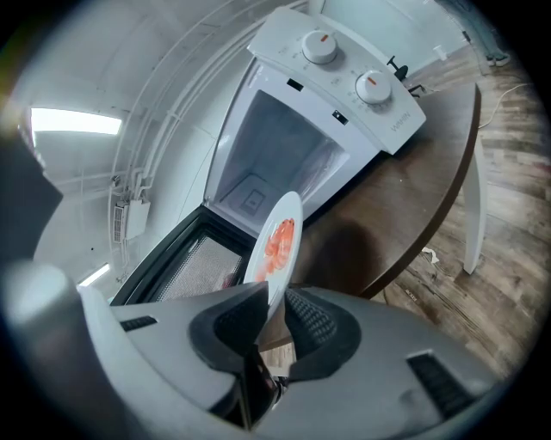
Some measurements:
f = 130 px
<question>which one closer to camera, the surface at x=169, y=177 or the surface at x=373, y=223?</question>
<answer>surface at x=373, y=223</answer>
<question>Determine whether the surface at x=271, y=150 or the surface at x=387, y=241 is closer to the camera.</question>
<answer>surface at x=387, y=241</answer>
<question>i need the depth for the plate at x=278, y=241
[m] Just the number.</question>
<answer>0.156</answer>
<question>Determine whether the surface at x=243, y=172 or the surface at x=261, y=108 is closer to the camera.</question>
<answer>surface at x=261, y=108</answer>
<question>the depth at the surface at x=371, y=229 in m? Just the number.</question>
<answer>0.134</answer>
<question>Between the plate at x=278, y=241 and the surface at x=387, y=241, what's the distance in m? Just the number.</question>
<answer>0.120</answer>
<question>Find the distance between the surface at x=243, y=172 and the surface at x=261, y=108. [m] Just the number.</question>
<answer>0.262</answer>
